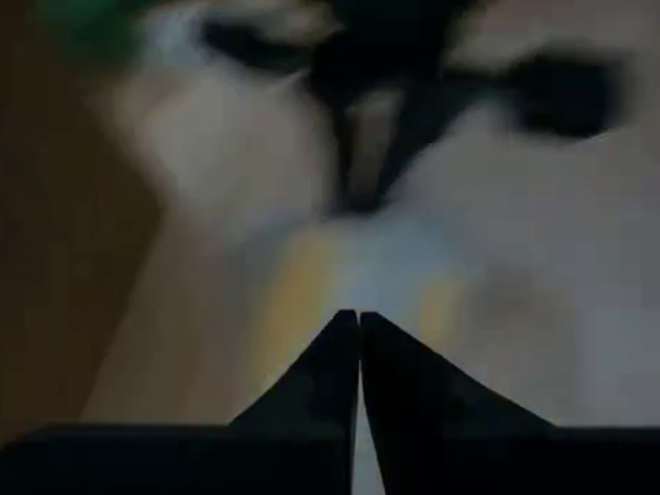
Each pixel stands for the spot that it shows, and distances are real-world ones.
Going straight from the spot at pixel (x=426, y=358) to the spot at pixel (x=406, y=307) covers 7.1 inches.
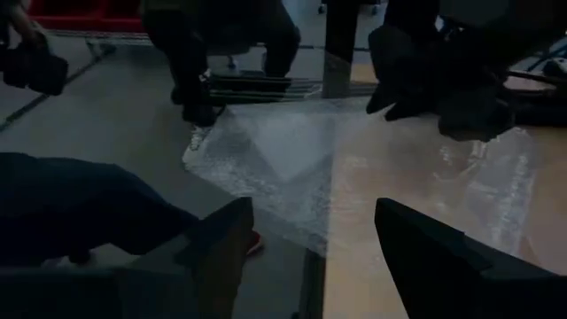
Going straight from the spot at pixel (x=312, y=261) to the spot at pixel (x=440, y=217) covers 6.2 inches.
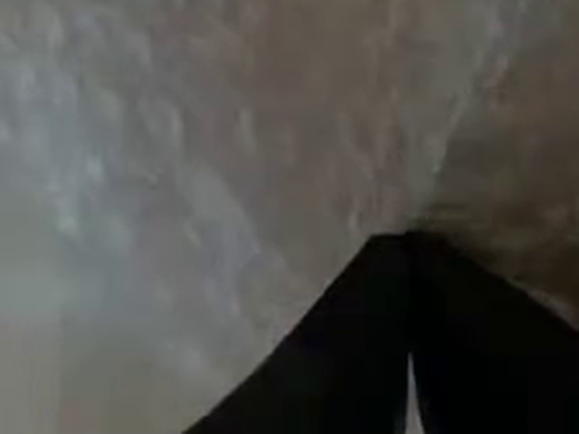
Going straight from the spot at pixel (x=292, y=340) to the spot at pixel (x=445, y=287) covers 0.8 inches.
